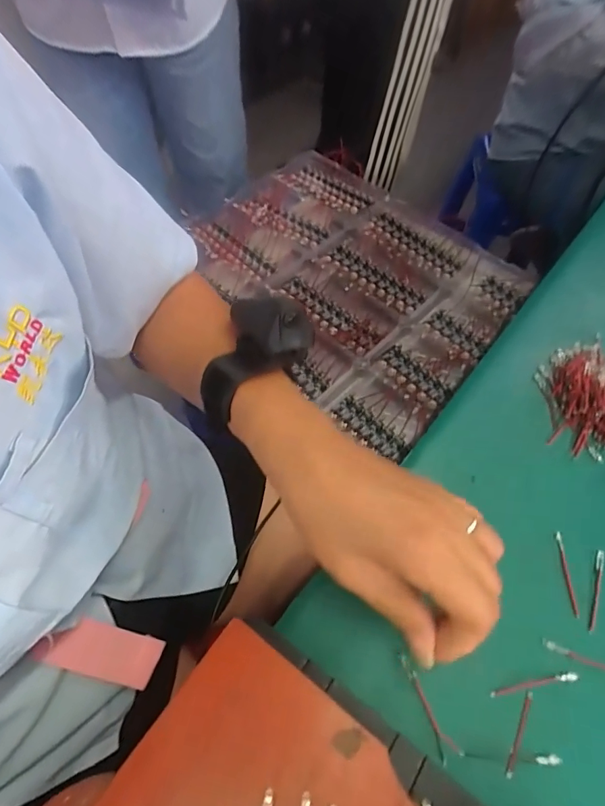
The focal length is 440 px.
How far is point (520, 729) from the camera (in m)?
0.221
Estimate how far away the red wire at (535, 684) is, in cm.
23.4
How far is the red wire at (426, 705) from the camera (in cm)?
22.9
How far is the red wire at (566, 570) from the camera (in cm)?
26.6
